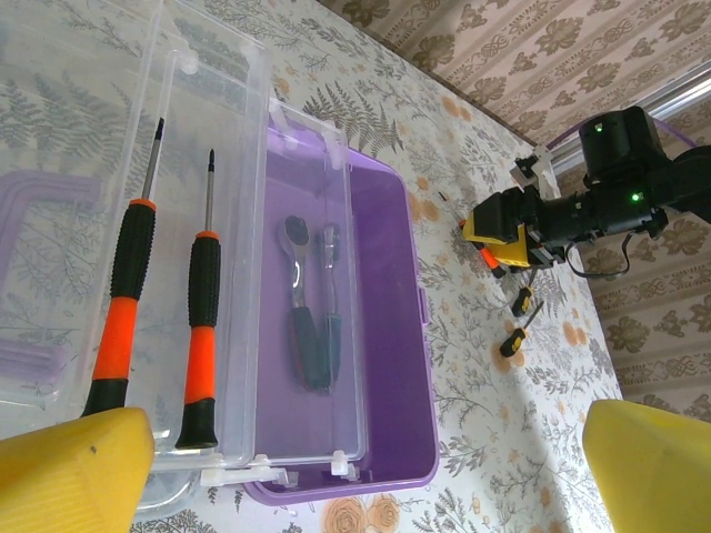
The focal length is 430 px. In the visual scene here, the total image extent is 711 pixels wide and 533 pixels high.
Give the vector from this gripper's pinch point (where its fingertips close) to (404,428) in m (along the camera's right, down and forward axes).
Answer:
(0.034, 0.091, 0.243)

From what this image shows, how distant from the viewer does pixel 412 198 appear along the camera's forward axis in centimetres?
53.6

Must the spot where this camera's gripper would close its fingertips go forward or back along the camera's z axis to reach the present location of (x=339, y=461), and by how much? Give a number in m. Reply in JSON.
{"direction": "forward", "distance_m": 0.138}

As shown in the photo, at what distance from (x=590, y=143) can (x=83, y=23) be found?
465mm

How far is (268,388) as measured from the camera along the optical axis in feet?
1.047

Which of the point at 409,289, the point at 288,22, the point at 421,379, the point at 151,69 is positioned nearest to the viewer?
the point at 151,69

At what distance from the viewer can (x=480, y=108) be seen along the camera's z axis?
2.648 ft

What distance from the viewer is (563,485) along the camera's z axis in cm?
52.5

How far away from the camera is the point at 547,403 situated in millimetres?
565

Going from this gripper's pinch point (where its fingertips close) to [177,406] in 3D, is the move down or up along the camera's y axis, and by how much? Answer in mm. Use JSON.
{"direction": "down", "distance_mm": 56}

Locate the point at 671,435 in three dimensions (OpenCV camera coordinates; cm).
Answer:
(5.3, 2.8, 7.2)

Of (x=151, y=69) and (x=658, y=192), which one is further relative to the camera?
(x=658, y=192)

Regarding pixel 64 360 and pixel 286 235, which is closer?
pixel 64 360

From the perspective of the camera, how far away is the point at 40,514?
0.065 metres

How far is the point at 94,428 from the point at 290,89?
43.8 centimetres

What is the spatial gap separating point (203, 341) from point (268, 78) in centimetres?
17.7

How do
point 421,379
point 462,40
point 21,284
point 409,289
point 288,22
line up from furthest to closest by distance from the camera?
point 462,40 → point 288,22 → point 409,289 → point 421,379 → point 21,284

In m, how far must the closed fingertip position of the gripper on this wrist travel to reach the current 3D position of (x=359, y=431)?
0.160

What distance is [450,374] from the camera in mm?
462

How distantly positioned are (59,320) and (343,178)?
0.245 m

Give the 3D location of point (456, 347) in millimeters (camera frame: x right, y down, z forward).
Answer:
(108, 90, 485)

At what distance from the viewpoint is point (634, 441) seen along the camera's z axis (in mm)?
77

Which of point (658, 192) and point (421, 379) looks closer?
point (421, 379)

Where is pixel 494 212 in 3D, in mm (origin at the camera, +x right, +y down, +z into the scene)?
(158, -63, 502)

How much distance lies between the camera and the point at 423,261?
503 millimetres

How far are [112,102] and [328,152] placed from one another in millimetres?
167

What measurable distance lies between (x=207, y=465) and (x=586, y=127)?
1.520 feet
